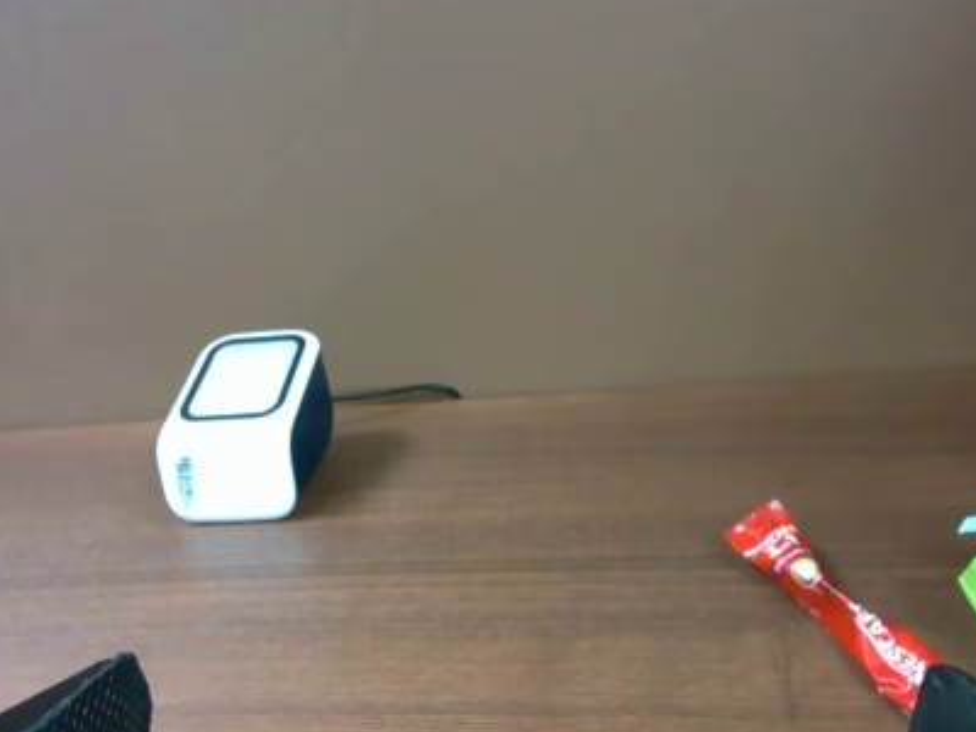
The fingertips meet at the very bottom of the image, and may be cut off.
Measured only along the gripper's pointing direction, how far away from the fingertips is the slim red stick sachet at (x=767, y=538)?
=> Approx. 0.269 metres.
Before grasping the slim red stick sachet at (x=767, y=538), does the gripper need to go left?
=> No.
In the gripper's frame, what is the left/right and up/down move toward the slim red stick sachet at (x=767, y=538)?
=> 0.119 metres to the right, then 0.156 metres down.
